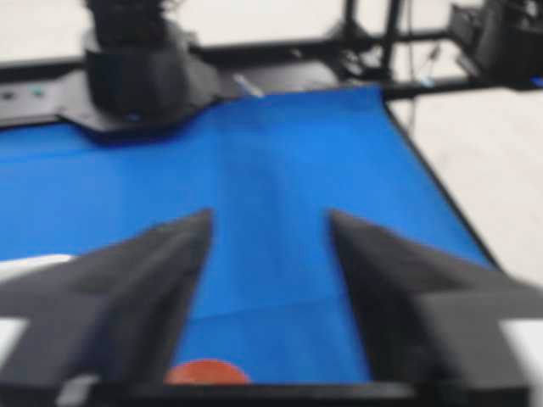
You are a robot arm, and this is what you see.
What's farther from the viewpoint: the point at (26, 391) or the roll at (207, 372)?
the roll at (207, 372)
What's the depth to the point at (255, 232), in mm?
510 millimeters
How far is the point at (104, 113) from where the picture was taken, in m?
0.604 meters
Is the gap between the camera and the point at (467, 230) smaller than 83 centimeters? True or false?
true
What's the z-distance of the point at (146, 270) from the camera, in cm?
10.9 centimeters
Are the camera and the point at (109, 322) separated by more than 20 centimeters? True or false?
false
